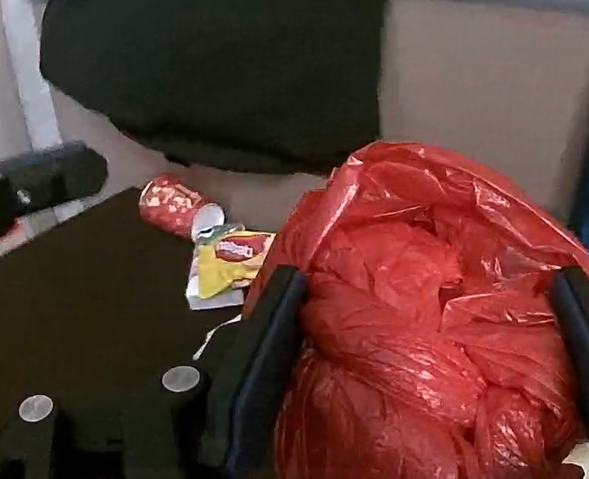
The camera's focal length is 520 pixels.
Quick check: how far is the spot at pixel (308, 458) from the red plastic bag at (430, 354)?
3.5 cm
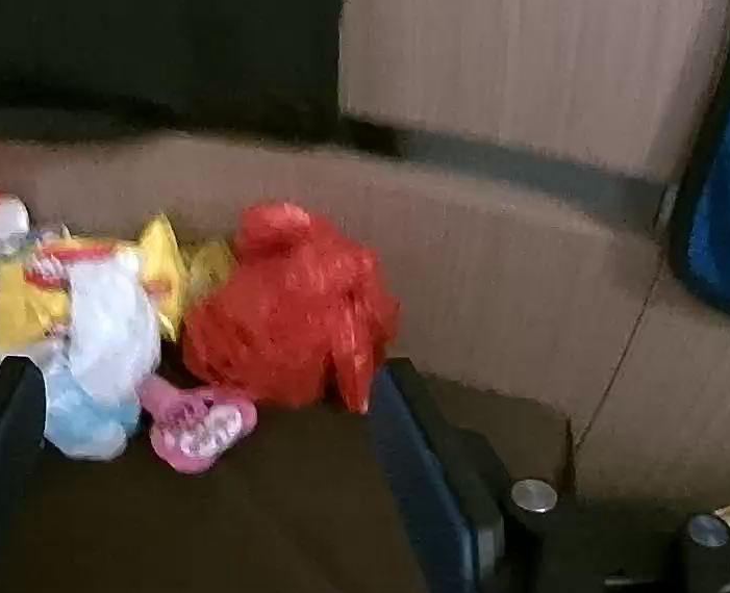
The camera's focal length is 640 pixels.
Quick check: how far is the small pink wrapper at (205, 424) from the spot at pixel (517, 272)?
16.2 cm
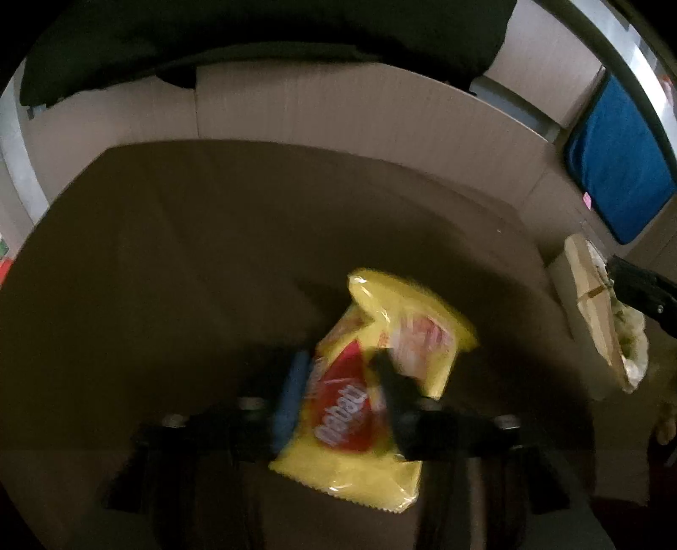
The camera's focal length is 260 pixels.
Quick check: how far is the spot at pixel (222, 148) from the crumpled yellow snack packet at (360, 456)?
29.0 cm
